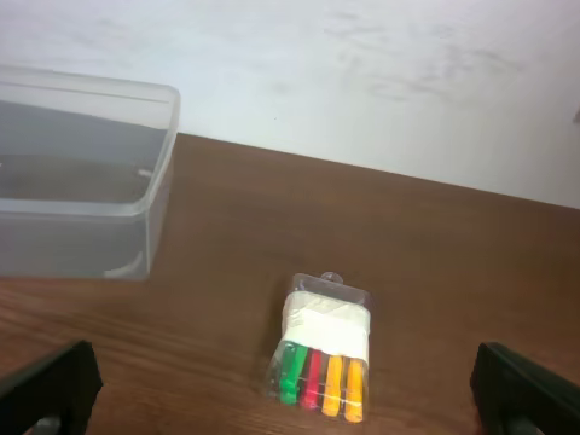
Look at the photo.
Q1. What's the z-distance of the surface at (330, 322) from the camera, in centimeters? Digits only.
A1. 29.1

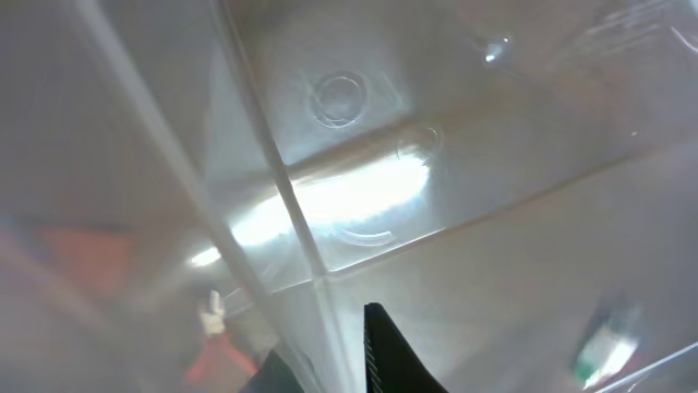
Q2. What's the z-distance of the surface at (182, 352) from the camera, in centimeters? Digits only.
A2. 23.6

